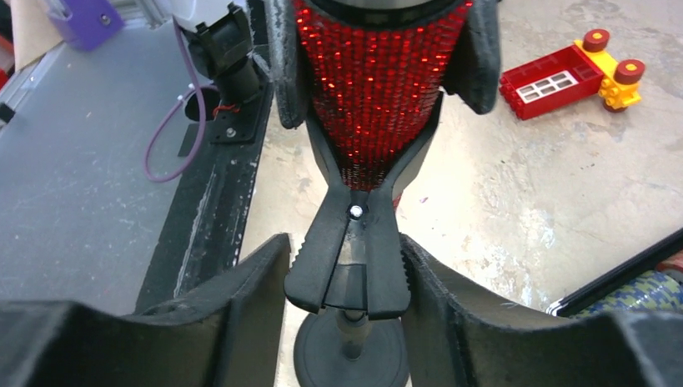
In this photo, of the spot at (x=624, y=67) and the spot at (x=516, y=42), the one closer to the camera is the spot at (x=624, y=67).
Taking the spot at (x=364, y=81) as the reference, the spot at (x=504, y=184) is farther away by 12.8 inches.
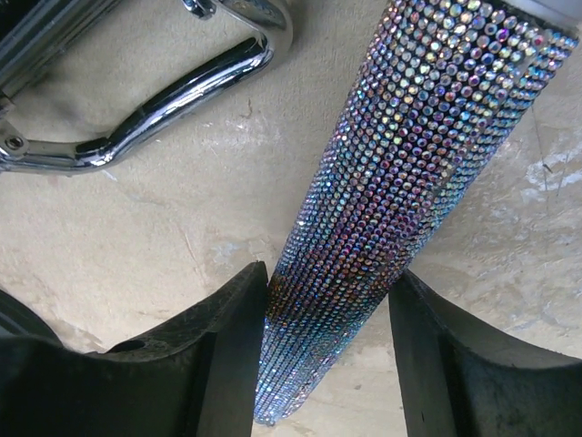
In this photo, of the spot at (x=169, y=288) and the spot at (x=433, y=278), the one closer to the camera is the spot at (x=433, y=278).
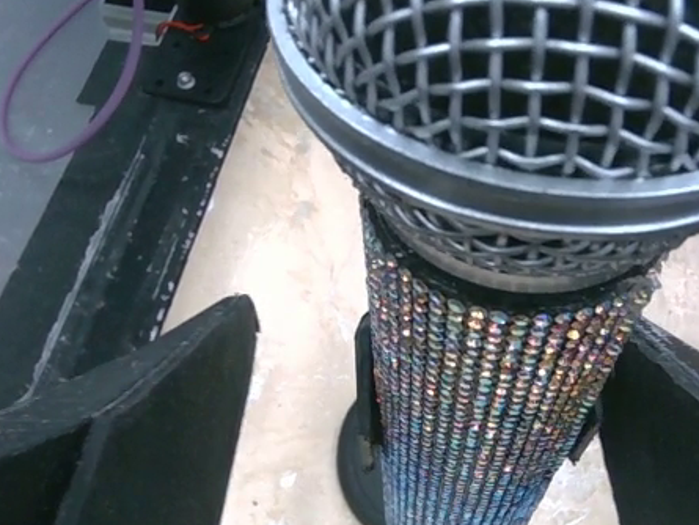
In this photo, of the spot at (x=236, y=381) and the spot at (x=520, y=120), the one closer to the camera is the spot at (x=520, y=120).
